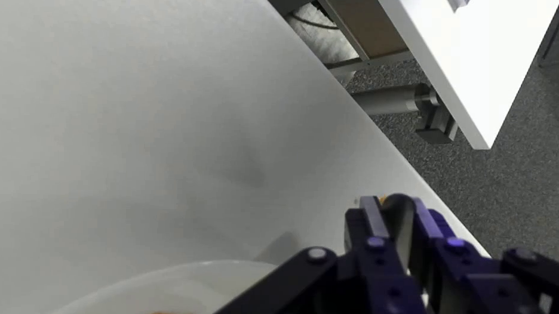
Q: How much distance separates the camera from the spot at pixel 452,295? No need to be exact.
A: 106 mm.
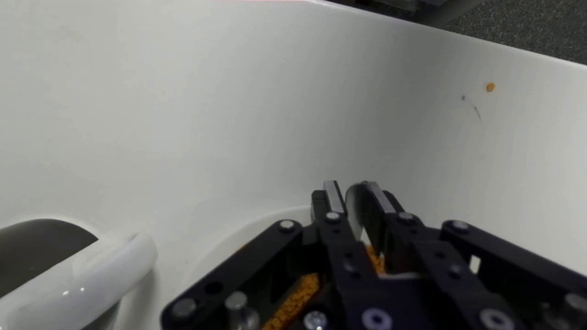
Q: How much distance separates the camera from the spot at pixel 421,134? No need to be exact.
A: 202 mm.
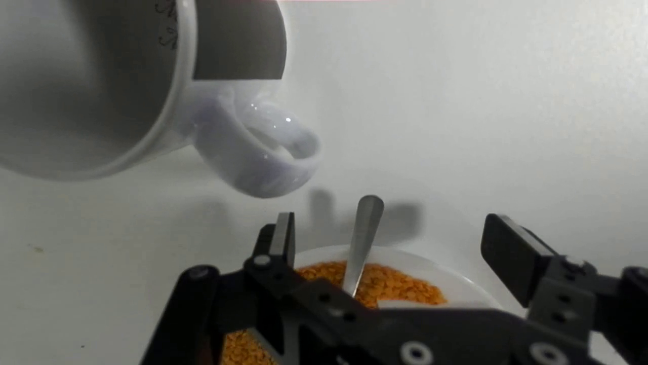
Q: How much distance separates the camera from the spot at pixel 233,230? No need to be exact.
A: 207 mm.
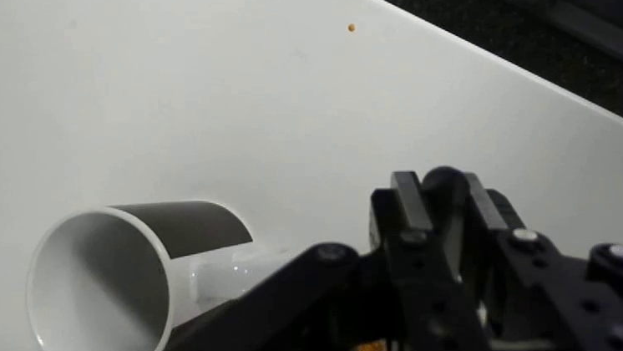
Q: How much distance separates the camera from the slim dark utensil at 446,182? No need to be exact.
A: 160 mm.
